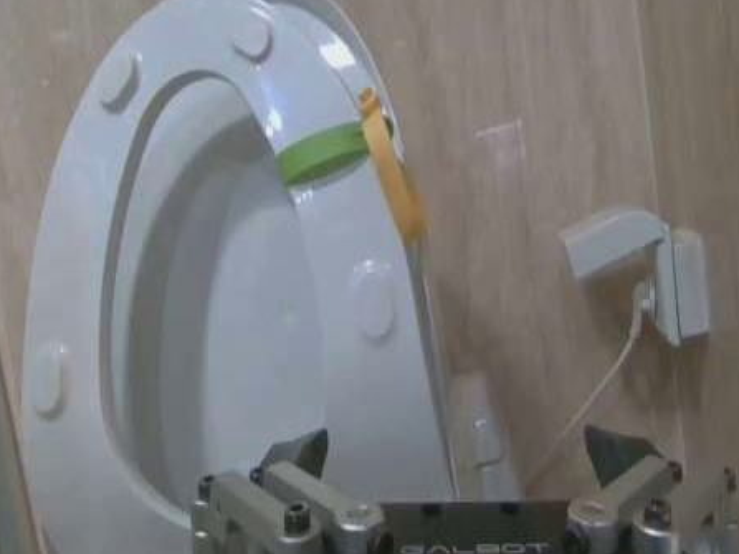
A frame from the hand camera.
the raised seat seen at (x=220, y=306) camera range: 0.524 meters.
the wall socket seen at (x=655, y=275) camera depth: 0.555 meters.
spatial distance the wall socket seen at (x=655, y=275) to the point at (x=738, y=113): 0.171 meters.
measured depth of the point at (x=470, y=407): 0.631 meters.
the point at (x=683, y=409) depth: 0.602 meters.
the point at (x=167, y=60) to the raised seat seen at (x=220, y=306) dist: 0.168 meters.
